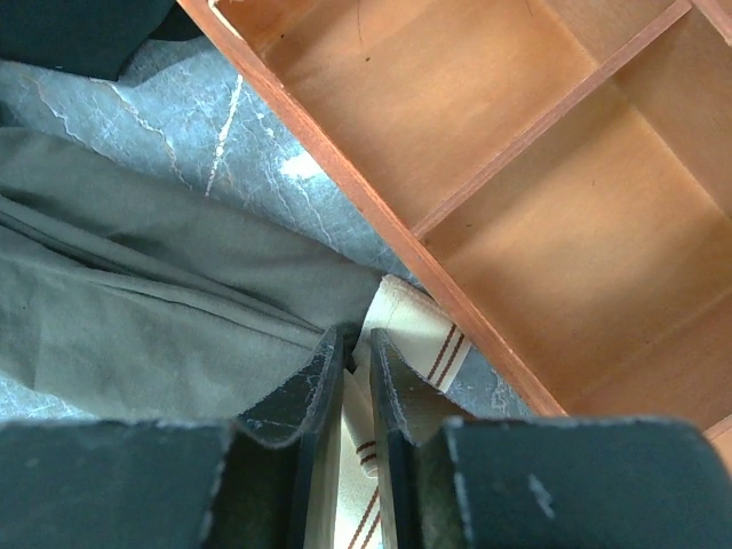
**Pulling the cloth near <156, 302> to centre it in the picture: is the trailing edge its right or left side?**
Left.

**Moving the brown wooden compartment tray near <561, 271> away from the photo's centre by pulling: which side is the puller on, right or left?**
Right.

